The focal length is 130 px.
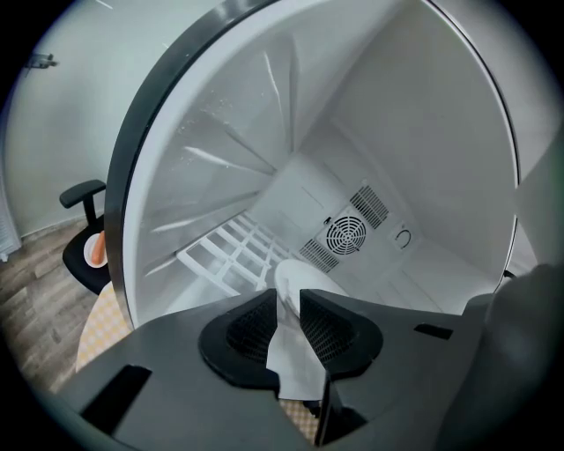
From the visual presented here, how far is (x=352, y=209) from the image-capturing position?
230 millimetres

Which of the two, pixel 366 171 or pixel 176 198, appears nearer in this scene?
pixel 176 198

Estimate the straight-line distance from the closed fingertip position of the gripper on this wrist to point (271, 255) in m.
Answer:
0.071

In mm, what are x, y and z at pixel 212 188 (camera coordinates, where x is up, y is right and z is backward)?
(21, -42, -71)

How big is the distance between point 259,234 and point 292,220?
0.073 m

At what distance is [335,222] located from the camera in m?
0.234

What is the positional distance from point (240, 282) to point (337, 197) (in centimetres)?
20.4

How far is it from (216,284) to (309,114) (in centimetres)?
16.8

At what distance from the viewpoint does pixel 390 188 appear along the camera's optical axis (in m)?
0.211

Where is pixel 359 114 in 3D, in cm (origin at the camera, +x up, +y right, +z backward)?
(14.6, 9.8, -13.2)

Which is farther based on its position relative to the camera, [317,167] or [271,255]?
[317,167]

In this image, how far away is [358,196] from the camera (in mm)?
224

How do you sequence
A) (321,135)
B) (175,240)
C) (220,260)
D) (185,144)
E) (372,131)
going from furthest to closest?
1. (321,135)
2. (372,131)
3. (220,260)
4. (175,240)
5. (185,144)

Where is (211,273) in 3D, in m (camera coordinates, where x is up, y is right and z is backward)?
(-0.037, -0.057, -0.090)

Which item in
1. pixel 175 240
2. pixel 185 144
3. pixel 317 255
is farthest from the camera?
pixel 317 255

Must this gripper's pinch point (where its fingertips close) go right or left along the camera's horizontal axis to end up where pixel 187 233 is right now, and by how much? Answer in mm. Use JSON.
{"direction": "left", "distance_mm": 74}

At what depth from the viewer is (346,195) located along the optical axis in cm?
22.5

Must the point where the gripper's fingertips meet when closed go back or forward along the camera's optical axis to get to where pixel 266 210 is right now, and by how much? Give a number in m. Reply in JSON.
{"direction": "forward", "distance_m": 0.129}

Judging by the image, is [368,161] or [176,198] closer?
[176,198]

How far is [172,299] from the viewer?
15.0cm

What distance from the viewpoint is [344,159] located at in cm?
20.5

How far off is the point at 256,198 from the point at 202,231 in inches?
5.12

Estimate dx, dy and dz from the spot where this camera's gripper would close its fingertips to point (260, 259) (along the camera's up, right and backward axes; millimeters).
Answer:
(14, -37, -38)

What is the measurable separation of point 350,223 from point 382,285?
192 millimetres

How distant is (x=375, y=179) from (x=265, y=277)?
246 mm

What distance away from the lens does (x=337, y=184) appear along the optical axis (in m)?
0.220

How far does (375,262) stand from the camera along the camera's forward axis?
265mm
